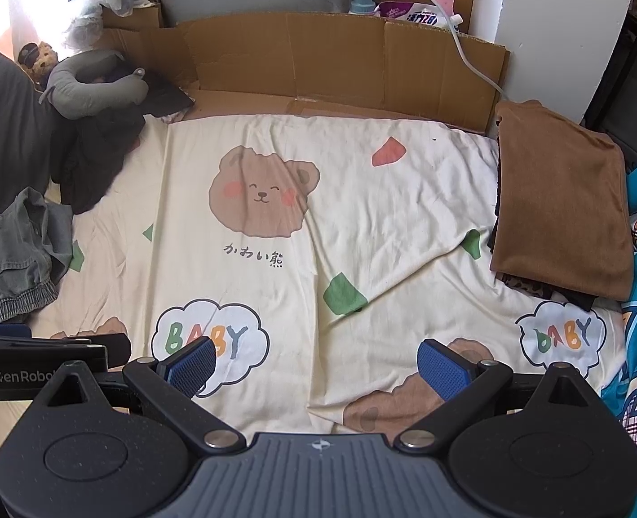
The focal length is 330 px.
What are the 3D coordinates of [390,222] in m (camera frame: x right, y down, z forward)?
(0.113, -0.057, 0.518)

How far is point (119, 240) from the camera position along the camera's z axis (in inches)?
21.37

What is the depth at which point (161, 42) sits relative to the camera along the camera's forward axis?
656mm

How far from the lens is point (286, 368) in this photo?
1.380 ft

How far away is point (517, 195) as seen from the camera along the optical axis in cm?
41.2

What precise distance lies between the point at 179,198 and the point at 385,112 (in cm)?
45.5

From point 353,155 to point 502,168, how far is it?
0.268 meters

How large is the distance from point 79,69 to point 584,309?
47.11 inches

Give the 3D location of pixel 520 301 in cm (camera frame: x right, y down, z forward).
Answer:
(29.5, 6.1, 42.4)

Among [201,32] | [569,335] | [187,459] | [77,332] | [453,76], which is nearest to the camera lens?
[187,459]

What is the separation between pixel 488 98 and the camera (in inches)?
21.02

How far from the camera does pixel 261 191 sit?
0.567 meters

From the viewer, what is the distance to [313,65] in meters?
0.638

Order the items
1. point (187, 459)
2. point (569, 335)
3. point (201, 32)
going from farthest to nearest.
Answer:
point (201, 32), point (569, 335), point (187, 459)

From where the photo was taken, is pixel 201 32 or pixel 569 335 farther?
pixel 201 32

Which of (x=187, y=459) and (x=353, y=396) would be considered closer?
(x=187, y=459)

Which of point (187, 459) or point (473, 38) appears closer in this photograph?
point (187, 459)

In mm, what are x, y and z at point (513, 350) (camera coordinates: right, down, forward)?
(271, 128, 399)

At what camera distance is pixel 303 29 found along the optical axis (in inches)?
22.38

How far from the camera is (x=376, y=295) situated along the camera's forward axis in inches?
18.26

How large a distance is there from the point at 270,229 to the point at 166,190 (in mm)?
238

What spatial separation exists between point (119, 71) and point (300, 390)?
900mm

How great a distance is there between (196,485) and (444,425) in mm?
49
